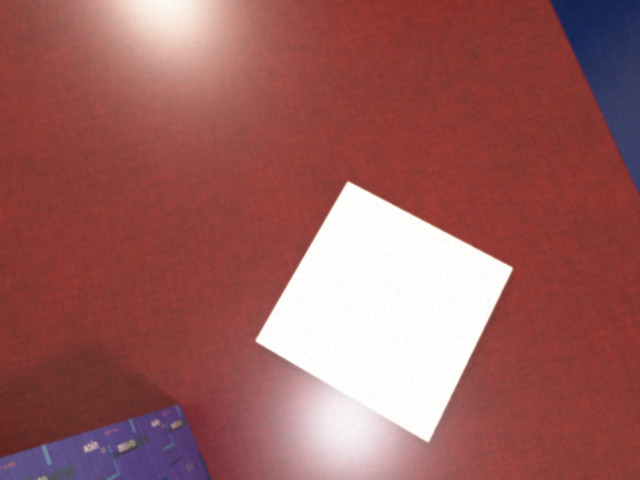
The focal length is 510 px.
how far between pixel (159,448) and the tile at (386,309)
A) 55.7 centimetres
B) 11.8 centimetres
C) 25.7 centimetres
B
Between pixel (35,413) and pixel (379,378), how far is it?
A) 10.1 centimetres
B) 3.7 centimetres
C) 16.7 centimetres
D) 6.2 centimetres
C
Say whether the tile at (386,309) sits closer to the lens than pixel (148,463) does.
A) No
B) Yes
A
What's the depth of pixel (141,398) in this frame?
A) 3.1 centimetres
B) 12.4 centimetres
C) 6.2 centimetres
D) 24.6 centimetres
D
